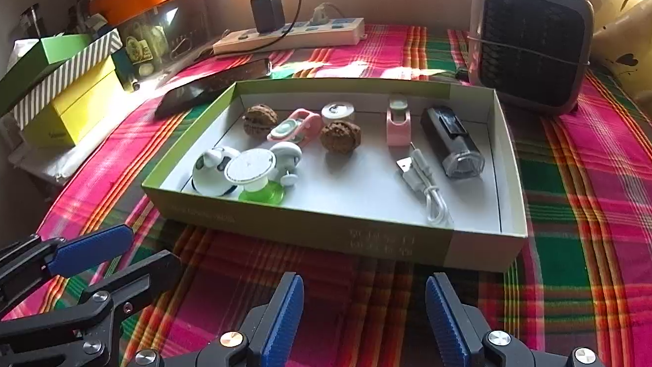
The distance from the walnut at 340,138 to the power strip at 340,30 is 269 mm.
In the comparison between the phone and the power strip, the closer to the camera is the phone.
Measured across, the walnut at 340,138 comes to 29 mm.
